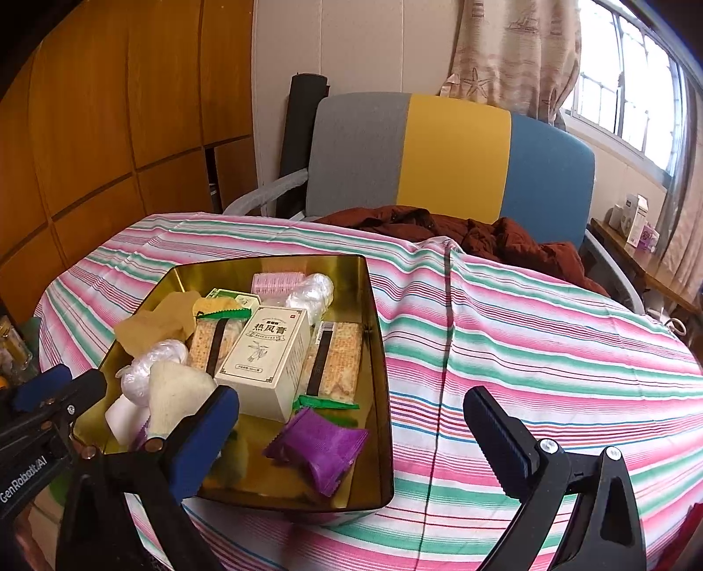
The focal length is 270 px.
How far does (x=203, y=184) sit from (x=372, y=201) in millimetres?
787

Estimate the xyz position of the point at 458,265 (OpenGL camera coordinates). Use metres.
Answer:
(0.172, 0.067, -0.403)

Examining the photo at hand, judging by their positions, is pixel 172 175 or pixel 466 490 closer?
pixel 466 490

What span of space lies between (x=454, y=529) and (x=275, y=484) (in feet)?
0.464

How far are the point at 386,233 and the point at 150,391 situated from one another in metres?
0.613

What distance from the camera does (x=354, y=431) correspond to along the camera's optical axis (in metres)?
0.175

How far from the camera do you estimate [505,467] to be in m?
0.066

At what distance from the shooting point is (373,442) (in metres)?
0.201

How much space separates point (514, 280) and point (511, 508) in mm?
359

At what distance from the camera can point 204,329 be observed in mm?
224

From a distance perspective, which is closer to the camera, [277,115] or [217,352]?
[217,352]

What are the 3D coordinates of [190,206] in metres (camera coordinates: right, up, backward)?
(-0.715, 0.457, -0.998)

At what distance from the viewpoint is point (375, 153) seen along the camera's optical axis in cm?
87.2

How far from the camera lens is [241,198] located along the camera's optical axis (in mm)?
744

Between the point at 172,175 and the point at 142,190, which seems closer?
the point at 142,190

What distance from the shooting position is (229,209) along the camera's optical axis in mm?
697

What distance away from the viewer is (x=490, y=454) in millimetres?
78

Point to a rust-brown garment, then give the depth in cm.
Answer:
(483,237), 69.2 cm
